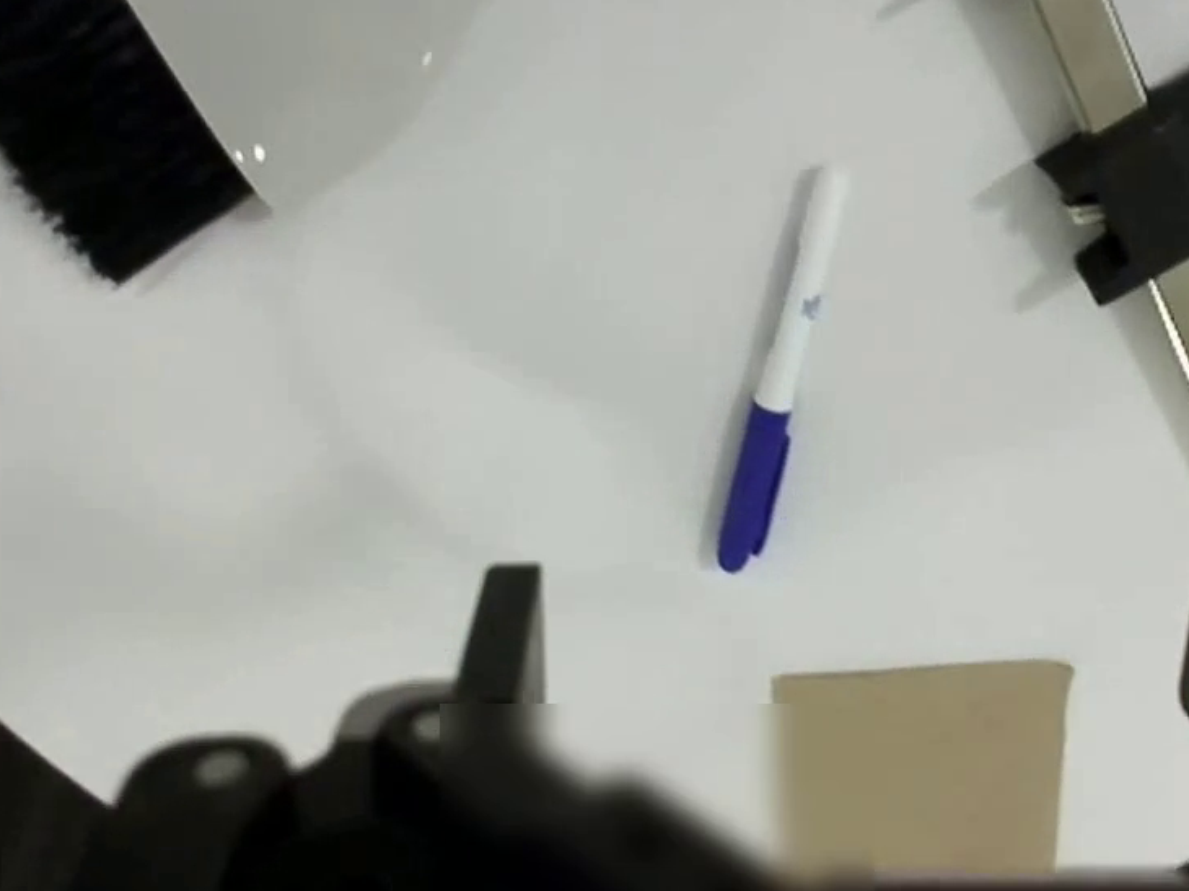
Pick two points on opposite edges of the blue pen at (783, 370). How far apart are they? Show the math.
Physical size: about 13.7 cm
Edges: (735, 572), (833, 166)
Size in the image = sqrt((833 - 735)^2 + (572 - 166)^2) = 418 px
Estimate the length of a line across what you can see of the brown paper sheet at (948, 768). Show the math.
Physical size: about 10.8 cm
Edges: (779, 770), (1061, 768)
Size in the image = sqrt((1061 - 779)^2 + (770 - 768)^2) = 282 px
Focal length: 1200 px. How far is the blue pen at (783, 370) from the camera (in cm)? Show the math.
Distance = focal length * physical size / size in the image = 1200 * 13.7 / 418 = 39.3 cm
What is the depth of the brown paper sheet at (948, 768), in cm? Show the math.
Distance = focal length * physical size / size in the image = 1200 * 10.8 / 282 = 46.0 cm
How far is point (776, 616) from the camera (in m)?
0.421
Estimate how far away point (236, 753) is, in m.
0.109
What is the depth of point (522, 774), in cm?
10.6
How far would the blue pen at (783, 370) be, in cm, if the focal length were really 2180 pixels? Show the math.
Distance = focal length * physical size / size in the image = 2180 * 13.7 / 418 = 71.4 cm
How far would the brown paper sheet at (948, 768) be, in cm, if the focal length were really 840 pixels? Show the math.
Distance = focal length * physical size / size in the image = 840 * 10.8 / 282 = 32.2 cm
